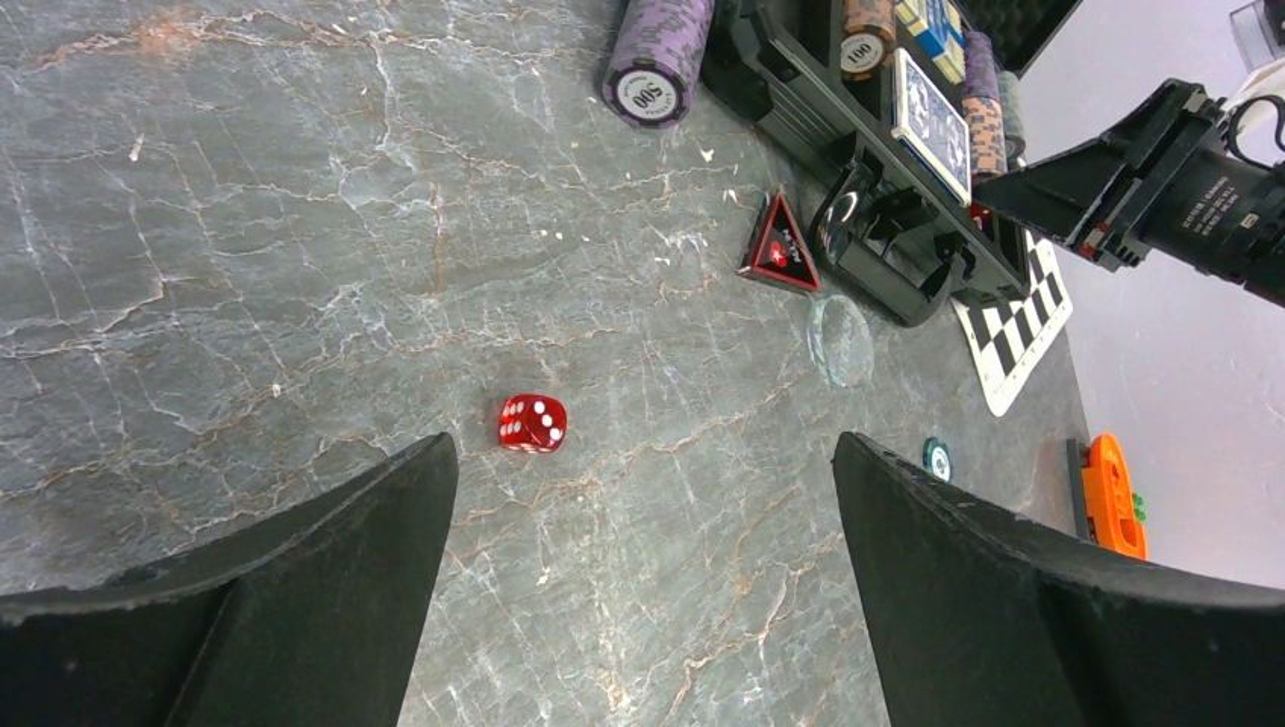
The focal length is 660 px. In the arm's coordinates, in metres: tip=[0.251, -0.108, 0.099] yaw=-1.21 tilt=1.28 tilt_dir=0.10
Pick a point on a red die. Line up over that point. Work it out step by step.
Red die: at (532, 417)
Going straight down, the gripper lands at: (459, 486)
Offset right in the picture: about 0.017 m
Offset up in the picture: about 0.023 m
Picture right, in the arm's axes = (cos(yaw), sin(yaw)) = (cos(-1.21), sin(-1.21)) = (0.353, -0.936)
Picture up, in the arm's axes = (-sin(yaw), cos(yaw)) = (0.936, 0.353)
Move = offset right * picture right + offset up * picture up = 0.017 * (0.353, -0.936) + 0.023 * (0.936, 0.353) = (0.028, -0.008) m
Target = tip + move = (0.251, -0.108) + (0.028, -0.008) = (0.279, -0.116) m
Length of the move = sqrt(0.028^2 + (-0.008)^2) = 0.029 m
Lined up already (within 0.02 m)? 0.029 >= 0.02, so no
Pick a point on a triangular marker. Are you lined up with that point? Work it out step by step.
Triangular marker: at (778, 265)
Going straight down, the gripper lands at: (459, 486)
Offset right in the picture: about 0.168 m
Offset up in the picture: about 0.130 m
Picture right, in the arm's axes = (cos(yaw), sin(yaw)) = (cos(-1.21), sin(-1.21)) = (0.353, -0.936)
Picture up, in the arm's axes = (-sin(yaw), cos(yaw)) = (0.936, 0.353)
Move = offset right * picture right + offset up * picture up = 0.168 * (0.353, -0.936) + 0.130 * (0.936, 0.353) = (0.181, -0.111) m
Target = tip + move = (0.251, -0.108) + (0.181, -0.111) = (0.432, -0.219) m
Length of the move = sqrt(0.181^2 + (-0.111)^2) = 0.212 m
Lined up (within 0.02 m)? 0.212 >= 0.02, so no
